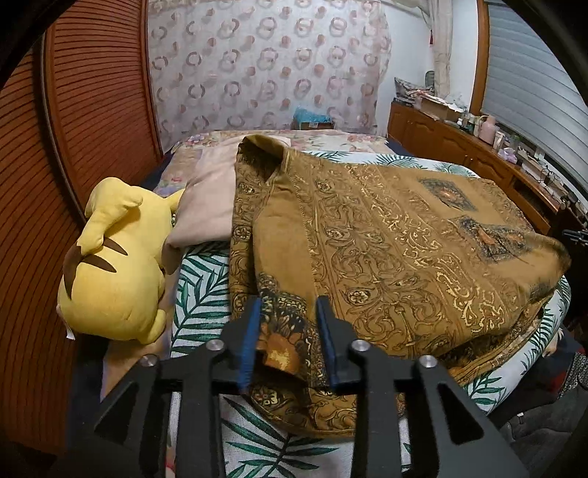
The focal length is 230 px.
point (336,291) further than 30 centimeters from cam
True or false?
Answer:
False.
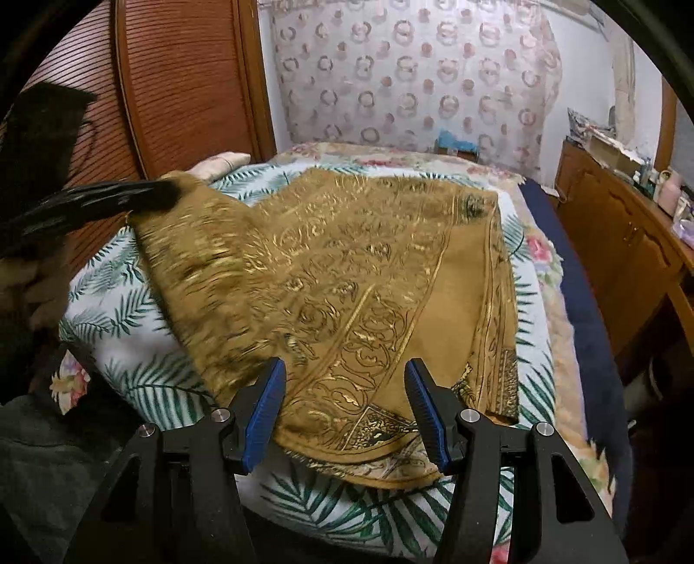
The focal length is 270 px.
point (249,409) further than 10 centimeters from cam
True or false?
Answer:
False.
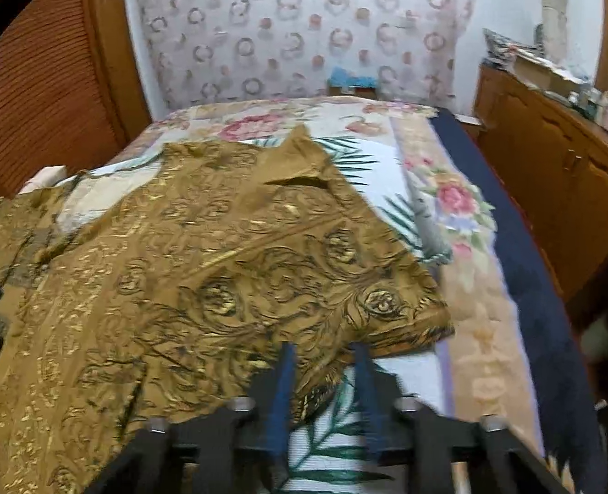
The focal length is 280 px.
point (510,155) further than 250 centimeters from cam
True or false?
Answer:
False.
